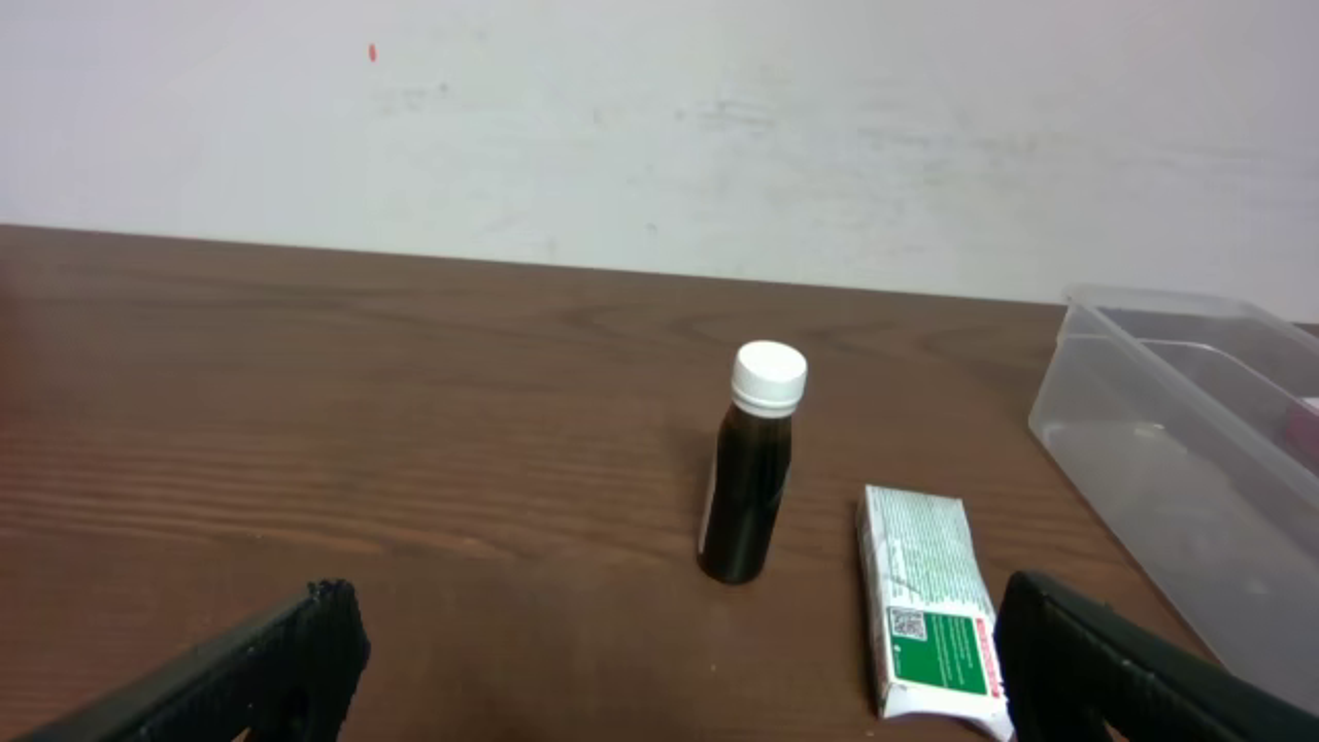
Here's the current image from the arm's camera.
Taking the camera as the origin, where is the bottle? Express it as x, y, z in inches along x forward, y right, z down.
Answer: 11.1, 1.5, 1.3
